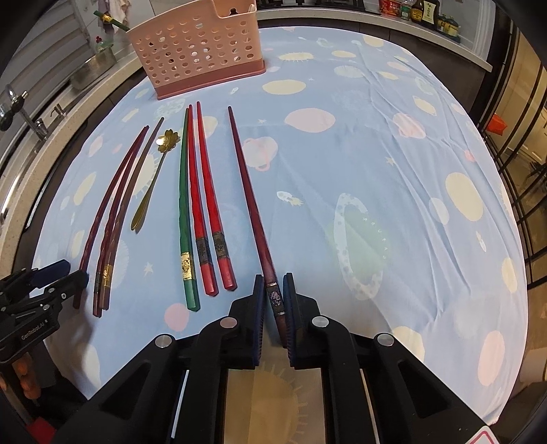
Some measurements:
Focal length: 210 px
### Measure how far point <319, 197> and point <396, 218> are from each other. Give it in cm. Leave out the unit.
5.8

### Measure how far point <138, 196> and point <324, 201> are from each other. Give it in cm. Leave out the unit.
16.8

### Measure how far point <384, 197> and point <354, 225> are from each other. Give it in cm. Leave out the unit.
3.5

